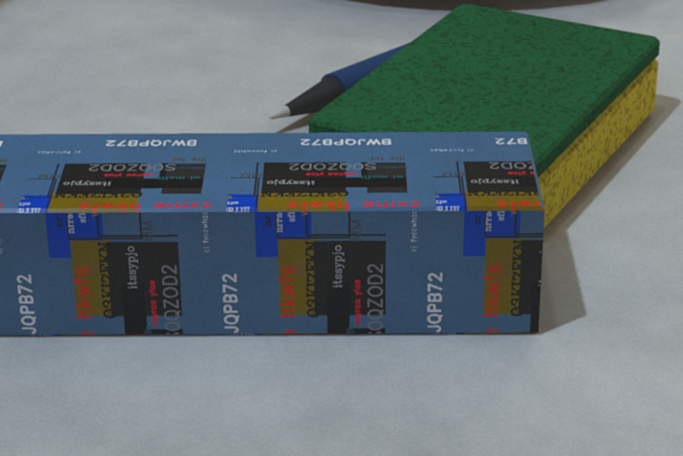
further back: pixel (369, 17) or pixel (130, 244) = pixel (369, 17)
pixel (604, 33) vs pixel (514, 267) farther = pixel (604, 33)
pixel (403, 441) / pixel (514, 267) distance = 0.058m
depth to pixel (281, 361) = 0.438m
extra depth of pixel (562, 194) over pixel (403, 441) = 0.096m
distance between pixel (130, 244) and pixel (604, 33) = 0.193m
